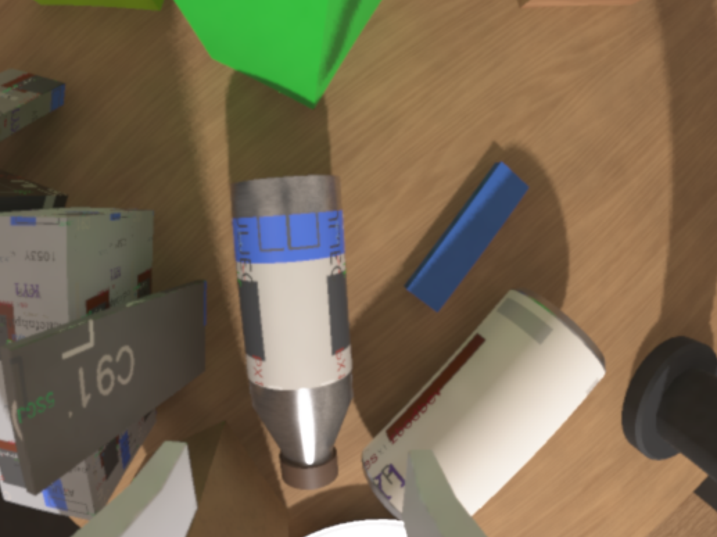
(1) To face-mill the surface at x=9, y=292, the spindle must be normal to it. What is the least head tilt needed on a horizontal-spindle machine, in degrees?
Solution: 90
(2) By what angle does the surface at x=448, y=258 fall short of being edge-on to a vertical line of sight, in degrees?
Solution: 90
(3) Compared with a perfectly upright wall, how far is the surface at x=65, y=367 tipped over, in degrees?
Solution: 15
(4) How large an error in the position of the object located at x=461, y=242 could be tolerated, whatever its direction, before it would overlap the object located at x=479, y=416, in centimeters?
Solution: 2
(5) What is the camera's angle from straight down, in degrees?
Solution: 11
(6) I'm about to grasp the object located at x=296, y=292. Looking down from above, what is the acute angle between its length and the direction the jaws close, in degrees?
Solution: 86
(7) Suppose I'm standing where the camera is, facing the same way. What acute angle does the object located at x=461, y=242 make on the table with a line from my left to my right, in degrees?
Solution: 53
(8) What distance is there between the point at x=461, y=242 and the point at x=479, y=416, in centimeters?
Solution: 9
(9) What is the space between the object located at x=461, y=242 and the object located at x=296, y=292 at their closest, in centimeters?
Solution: 3
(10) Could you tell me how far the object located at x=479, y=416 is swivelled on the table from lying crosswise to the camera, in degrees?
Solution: 48
